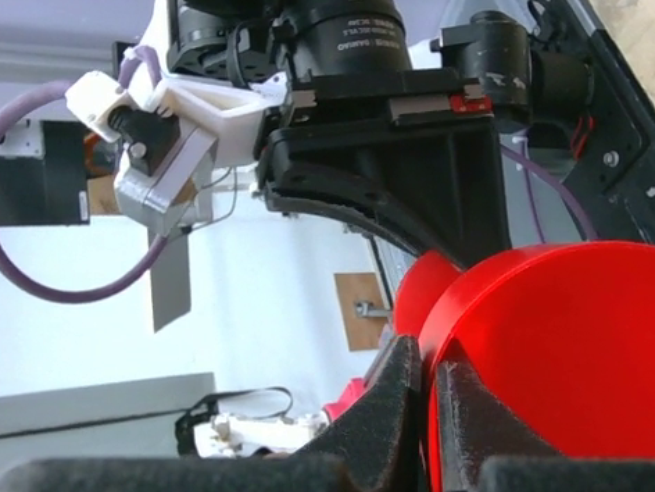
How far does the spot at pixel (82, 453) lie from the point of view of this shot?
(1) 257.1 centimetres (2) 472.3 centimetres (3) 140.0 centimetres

1

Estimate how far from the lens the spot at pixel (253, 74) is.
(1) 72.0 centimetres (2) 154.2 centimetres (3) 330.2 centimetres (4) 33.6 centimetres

4

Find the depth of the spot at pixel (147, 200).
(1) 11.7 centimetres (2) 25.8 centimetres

2

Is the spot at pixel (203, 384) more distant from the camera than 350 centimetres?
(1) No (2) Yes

1

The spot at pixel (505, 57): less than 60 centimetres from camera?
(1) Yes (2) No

1

